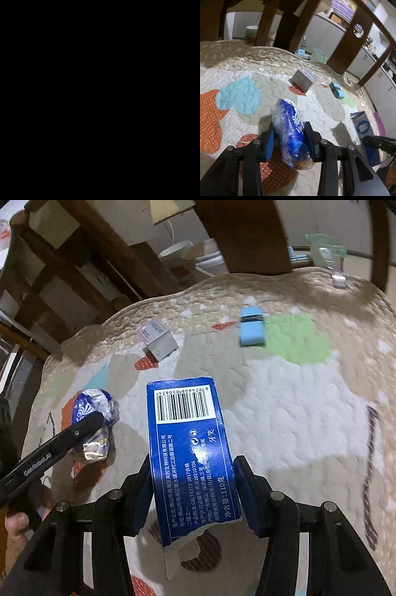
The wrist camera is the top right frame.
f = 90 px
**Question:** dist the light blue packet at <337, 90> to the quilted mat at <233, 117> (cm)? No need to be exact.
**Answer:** Roughly 27 centimeters.

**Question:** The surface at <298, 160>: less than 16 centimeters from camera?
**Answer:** Yep.

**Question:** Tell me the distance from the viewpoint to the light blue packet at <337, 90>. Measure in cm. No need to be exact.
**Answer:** 27 centimeters.

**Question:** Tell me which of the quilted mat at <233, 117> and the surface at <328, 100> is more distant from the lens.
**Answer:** The surface at <328, 100>, by depth.

